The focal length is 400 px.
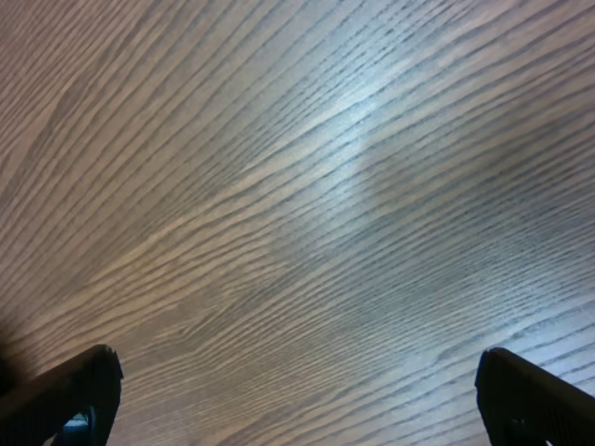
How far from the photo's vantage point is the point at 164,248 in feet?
0.979

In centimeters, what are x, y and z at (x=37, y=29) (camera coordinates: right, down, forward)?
(-18.2, -13.6, 27.9)

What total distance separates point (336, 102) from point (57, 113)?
20.9cm

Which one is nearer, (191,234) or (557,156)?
(557,156)

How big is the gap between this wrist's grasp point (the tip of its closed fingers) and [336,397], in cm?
21.6

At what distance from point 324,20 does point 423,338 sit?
0.201 meters

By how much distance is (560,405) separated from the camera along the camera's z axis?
6.6 centimetres

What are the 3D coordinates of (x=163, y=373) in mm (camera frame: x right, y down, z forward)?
(-112, 126, 335)

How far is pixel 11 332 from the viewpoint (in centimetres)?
38.0

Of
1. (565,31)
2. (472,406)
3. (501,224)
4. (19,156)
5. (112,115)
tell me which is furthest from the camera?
(19,156)

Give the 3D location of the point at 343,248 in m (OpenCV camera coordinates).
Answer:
(0.029, 0.016, 0.256)

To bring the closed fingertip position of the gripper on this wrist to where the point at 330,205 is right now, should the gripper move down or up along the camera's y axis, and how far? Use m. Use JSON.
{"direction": "up", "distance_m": 0.046}

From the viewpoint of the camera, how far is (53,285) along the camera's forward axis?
0.345m

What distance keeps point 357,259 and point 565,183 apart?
0.121 m

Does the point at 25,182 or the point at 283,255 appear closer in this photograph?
the point at 283,255

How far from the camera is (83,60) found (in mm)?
274

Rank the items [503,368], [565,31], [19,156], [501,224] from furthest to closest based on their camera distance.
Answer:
[19,156] > [501,224] > [565,31] > [503,368]

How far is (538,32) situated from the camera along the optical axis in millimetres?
194

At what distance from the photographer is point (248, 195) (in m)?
0.266

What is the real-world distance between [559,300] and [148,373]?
309 mm

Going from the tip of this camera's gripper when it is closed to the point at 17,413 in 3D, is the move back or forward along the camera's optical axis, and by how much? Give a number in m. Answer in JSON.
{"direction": "back", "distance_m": 0.033}

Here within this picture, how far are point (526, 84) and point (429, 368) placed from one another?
178 mm

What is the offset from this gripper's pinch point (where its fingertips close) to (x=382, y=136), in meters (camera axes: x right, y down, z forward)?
(0.049, -0.084, 0.135)

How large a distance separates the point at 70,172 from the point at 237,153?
5.62 inches

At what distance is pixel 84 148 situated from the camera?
0.295 m

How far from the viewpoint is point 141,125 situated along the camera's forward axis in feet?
0.903

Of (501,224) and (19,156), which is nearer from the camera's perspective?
(501,224)
